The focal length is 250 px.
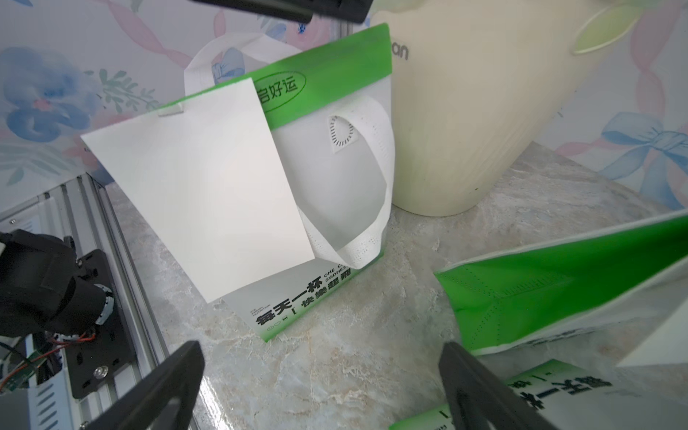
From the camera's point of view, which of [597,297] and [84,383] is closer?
[597,297]

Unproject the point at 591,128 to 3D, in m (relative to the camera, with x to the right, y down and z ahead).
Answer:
(0.433, -0.142, 0.465)

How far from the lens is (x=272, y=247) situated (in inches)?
7.29

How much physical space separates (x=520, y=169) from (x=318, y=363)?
482 millimetres

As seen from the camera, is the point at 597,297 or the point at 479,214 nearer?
the point at 597,297

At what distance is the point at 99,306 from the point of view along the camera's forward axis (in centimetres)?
30.7

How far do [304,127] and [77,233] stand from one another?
49.8 cm

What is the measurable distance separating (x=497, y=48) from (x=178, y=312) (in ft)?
1.50

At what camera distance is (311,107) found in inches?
6.60

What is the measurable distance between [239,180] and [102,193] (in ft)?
1.62

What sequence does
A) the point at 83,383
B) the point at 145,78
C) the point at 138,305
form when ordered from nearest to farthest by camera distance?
the point at 83,383 → the point at 138,305 → the point at 145,78

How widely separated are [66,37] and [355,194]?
531 millimetres

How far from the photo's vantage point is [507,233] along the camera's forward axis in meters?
0.41

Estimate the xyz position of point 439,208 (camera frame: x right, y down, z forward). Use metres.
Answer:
(0.149, -0.009, 0.402)

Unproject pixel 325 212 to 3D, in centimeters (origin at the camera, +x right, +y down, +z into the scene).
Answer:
(-1.8, -0.2, 22.0)

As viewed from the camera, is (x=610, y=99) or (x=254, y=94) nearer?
(x=254, y=94)

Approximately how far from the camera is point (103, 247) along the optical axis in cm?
38.1

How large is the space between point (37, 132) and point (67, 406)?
0.43 meters

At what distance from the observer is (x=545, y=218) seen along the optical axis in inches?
16.98

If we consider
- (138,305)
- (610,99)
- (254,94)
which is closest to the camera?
(254,94)

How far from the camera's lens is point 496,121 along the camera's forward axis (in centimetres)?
26.4

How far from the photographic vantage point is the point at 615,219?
43.5 cm

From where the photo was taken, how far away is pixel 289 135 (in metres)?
0.17
